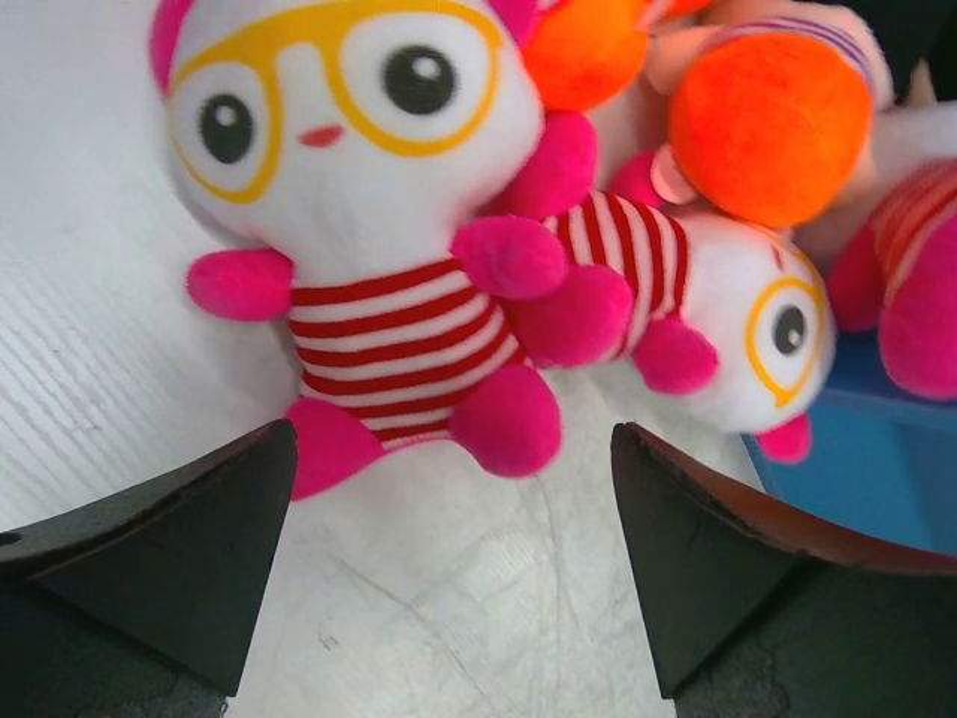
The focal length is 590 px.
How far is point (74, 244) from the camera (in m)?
0.217
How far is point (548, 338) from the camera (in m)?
0.216
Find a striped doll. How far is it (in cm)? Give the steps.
Location: (728, 335)
Endpoints: (649, 387), (738, 221)
Size in the image = sqrt((738 - 649)^2 + (387 - 221)^2) = 188 px
Actual size: about 8.4 cm
Depth = focal length * actual size / size in the image = 590 * 8.4 / 188 = 26.4 cm
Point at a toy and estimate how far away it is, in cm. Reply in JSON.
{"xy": [344, 130], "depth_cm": 16.9}
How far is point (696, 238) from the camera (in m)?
0.249
